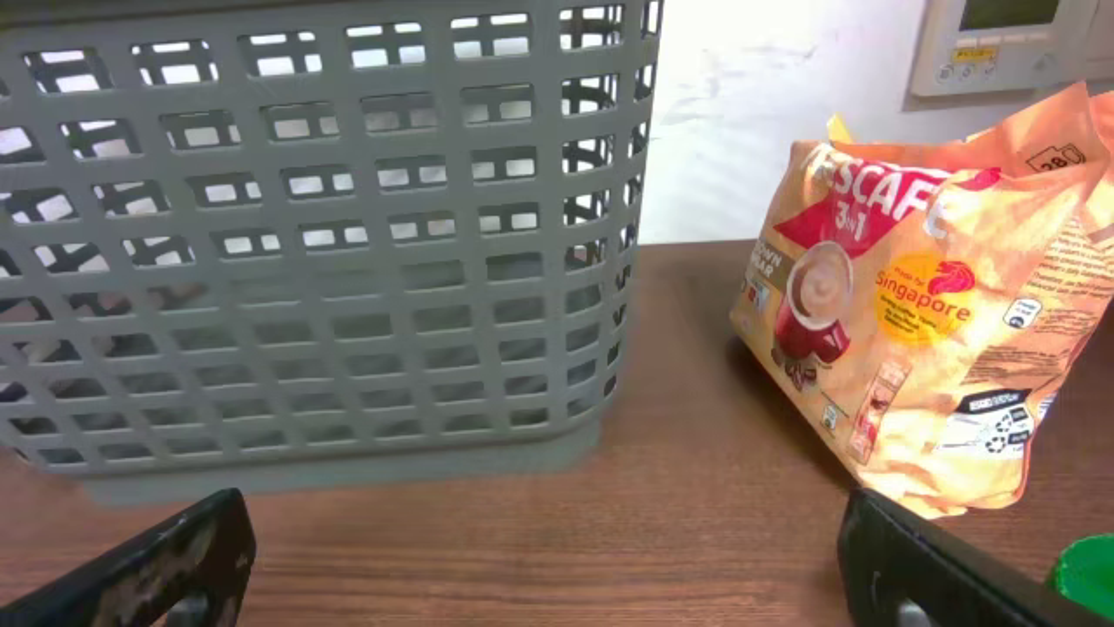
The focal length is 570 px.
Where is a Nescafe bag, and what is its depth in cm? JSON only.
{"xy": [921, 331], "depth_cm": 25.6}
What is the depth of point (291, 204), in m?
0.220
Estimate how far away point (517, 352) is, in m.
0.276
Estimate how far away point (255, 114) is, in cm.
20.1
